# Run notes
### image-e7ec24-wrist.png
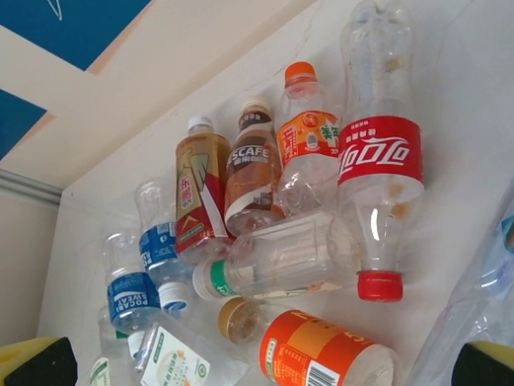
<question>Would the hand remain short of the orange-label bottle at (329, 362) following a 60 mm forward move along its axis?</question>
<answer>yep</answer>
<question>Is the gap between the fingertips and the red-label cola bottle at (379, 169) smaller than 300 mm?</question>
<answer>yep</answer>
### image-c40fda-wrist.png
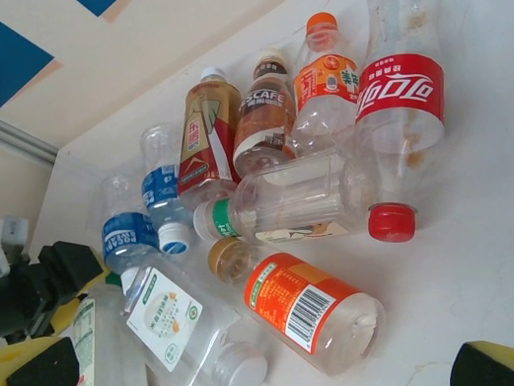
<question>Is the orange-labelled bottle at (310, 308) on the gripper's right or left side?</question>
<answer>Pretty sure it's right.</answer>
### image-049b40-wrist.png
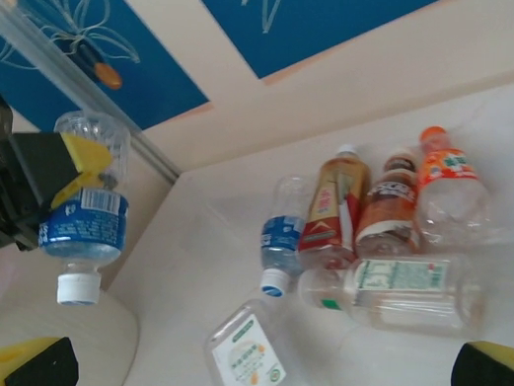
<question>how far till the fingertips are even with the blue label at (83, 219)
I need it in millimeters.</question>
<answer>187 mm more.</answer>
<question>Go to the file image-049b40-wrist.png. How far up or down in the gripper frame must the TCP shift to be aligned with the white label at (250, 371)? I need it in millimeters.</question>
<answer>215 mm down relative to the gripper axis.</answer>
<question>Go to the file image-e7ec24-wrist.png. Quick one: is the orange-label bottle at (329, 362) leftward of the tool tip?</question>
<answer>nope</answer>
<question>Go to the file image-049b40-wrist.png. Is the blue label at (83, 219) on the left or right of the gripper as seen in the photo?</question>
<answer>Confirmed: left.</answer>
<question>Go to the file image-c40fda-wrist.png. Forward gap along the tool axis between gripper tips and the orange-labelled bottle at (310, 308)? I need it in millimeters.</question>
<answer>Roughly 122 mm ahead of the tips.</answer>
